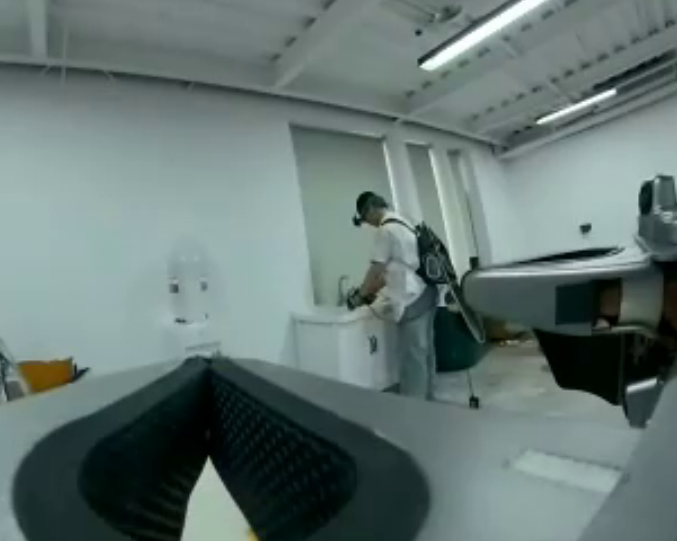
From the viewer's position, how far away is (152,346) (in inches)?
78.37

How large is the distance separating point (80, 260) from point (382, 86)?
3276 mm

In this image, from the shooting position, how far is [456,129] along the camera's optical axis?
15.206 feet

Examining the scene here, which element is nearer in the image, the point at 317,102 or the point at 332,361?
the point at 332,361

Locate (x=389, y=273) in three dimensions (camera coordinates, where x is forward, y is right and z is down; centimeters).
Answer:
(243.1, 33.8, 2.5)

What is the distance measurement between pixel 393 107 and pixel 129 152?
2.86 metres

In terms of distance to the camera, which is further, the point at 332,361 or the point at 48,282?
the point at 332,361

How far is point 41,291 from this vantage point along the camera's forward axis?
1.52 m

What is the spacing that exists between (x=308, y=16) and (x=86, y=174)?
1.94 m

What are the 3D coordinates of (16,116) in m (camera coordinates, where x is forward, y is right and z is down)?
(1.363, -2.007, -0.952)

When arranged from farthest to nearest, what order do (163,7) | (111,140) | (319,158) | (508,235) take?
(508,235)
(319,158)
(111,140)
(163,7)

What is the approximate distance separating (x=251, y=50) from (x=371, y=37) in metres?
0.99

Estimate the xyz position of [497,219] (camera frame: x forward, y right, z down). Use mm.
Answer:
(5631, 2539, -711)

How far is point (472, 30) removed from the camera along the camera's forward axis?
6.981 feet

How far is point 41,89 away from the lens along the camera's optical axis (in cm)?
146.7

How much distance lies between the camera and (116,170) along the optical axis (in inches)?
73.10

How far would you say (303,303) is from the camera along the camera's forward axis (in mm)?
2834

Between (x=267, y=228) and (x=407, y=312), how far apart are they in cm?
118.3

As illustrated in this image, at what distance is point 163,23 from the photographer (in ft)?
5.50

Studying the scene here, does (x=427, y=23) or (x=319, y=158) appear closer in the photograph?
(x=427, y=23)

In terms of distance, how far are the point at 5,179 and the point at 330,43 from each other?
2.43 m

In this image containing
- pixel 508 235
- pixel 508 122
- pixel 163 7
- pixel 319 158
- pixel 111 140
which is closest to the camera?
pixel 163 7

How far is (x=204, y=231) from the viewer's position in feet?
7.50
